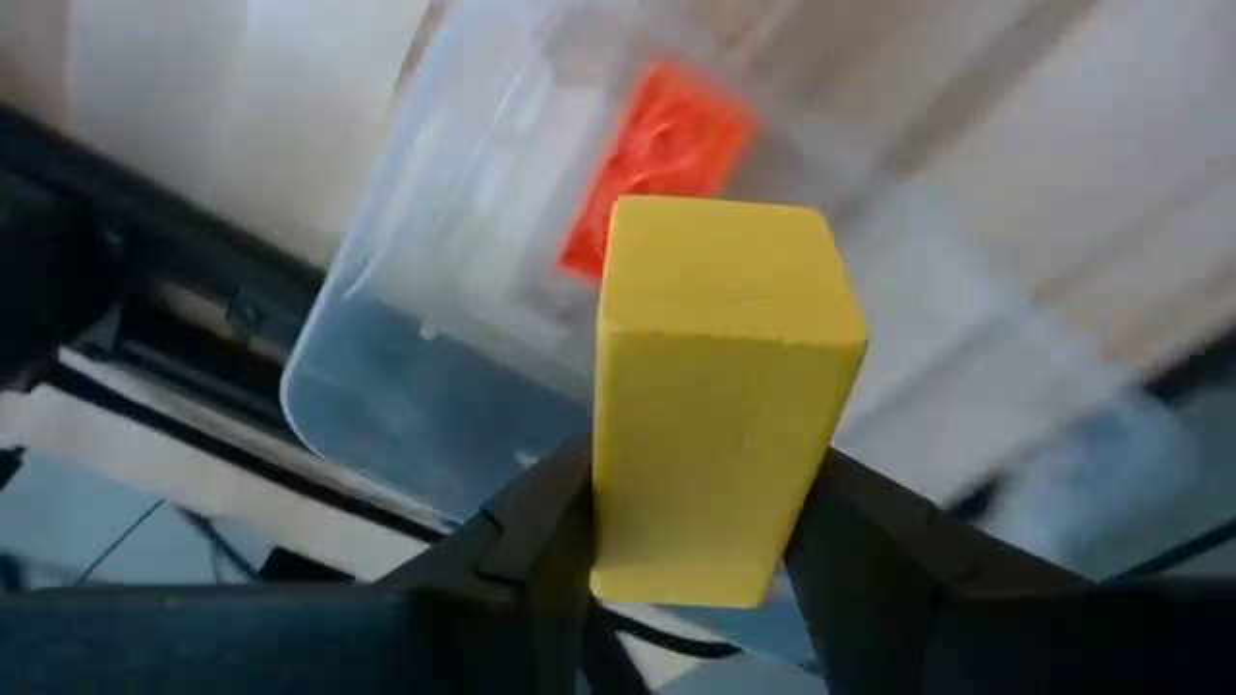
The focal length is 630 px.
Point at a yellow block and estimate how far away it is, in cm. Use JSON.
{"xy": [719, 387], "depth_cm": 7.2}
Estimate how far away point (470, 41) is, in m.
0.177
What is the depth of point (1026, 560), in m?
0.063
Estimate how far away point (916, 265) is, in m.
0.208
